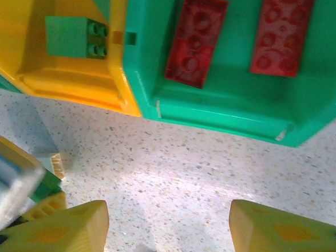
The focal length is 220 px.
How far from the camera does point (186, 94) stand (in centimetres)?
17.6

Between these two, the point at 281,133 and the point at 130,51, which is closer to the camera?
the point at 130,51

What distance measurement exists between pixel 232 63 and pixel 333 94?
8.8 centimetres

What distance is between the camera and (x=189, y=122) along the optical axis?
0.175 metres

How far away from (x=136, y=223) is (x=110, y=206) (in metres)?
0.035

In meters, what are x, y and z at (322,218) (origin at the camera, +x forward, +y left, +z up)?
(0.200, -0.139, -0.083)

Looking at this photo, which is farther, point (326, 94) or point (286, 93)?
point (286, 93)

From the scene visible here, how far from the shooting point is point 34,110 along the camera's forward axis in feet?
0.831

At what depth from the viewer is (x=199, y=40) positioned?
6.61 inches

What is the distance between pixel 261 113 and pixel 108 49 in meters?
0.108

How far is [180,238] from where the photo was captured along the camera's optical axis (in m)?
0.243

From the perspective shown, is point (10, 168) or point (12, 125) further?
point (12, 125)

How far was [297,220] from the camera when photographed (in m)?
0.071

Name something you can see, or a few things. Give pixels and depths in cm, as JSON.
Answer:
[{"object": "yellow bin", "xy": [67, 74], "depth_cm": 20.2}]

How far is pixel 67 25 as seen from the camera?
181 mm

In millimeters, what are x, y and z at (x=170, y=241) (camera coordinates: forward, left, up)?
(247, -3, -129)

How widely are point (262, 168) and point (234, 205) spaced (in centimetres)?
13.0

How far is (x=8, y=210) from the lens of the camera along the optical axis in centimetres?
12.5
